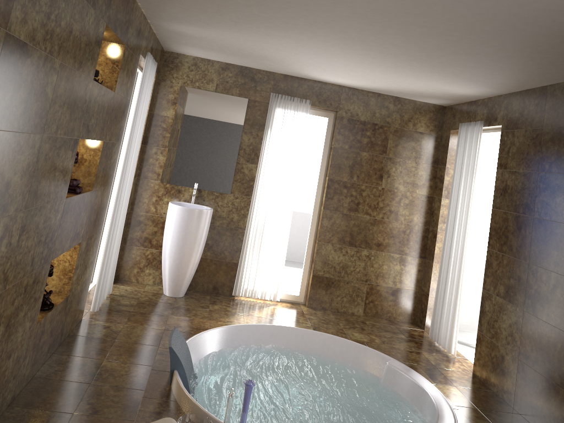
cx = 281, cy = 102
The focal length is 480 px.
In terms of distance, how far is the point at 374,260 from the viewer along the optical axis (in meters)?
5.36

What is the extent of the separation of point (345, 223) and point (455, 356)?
163cm

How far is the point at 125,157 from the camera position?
4.12 metres

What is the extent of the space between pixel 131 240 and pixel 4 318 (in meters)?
2.90

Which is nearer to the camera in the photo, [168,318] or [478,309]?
[168,318]

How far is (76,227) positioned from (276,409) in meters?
1.67

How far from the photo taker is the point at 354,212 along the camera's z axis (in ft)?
17.7

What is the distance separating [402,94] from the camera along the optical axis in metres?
5.41

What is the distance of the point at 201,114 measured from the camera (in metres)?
5.28

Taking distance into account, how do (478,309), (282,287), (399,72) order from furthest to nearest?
(282,287), (478,309), (399,72)

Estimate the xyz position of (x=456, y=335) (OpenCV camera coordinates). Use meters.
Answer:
(1.64, 2.18, 4.46)

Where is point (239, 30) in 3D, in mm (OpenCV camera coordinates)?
(-349, -589, 3897)

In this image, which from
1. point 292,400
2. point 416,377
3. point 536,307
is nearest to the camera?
point 292,400

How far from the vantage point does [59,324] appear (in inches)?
125

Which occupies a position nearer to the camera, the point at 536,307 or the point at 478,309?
the point at 536,307

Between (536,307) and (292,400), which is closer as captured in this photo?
(292,400)

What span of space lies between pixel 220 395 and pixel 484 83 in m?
3.20

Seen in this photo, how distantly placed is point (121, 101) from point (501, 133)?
337cm

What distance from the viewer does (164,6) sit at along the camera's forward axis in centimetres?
360

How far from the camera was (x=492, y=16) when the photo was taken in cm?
266

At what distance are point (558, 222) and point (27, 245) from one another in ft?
11.4

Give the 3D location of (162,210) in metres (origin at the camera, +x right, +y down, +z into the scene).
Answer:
(-1.28, 1.16, 5.13)

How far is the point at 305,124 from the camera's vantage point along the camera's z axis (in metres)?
5.39
